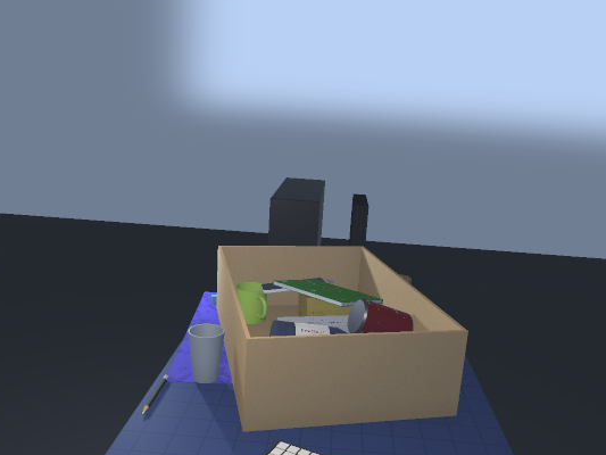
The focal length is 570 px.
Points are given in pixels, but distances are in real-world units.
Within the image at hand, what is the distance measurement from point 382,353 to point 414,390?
103mm

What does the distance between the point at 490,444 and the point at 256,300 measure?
25.74 inches

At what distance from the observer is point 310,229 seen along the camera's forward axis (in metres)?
2.86

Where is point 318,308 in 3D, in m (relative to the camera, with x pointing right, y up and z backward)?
(0.040, -0.202, -1.409)

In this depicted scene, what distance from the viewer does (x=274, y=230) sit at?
287.9cm

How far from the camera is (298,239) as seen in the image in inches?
113.38

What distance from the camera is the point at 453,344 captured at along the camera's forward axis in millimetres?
1022

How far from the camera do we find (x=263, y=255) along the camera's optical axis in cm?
152.9

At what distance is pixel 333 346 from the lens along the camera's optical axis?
971mm

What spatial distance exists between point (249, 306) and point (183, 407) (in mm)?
414

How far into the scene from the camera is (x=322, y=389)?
3.231ft

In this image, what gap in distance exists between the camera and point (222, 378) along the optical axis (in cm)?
115.2

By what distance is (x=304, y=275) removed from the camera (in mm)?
1567

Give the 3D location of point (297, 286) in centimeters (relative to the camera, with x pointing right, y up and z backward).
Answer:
(-1.2, -13.4, -128.8)

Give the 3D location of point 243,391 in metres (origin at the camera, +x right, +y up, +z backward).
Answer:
(-0.099, -0.278, -0.961)

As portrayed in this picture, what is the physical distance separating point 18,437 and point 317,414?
1765 mm
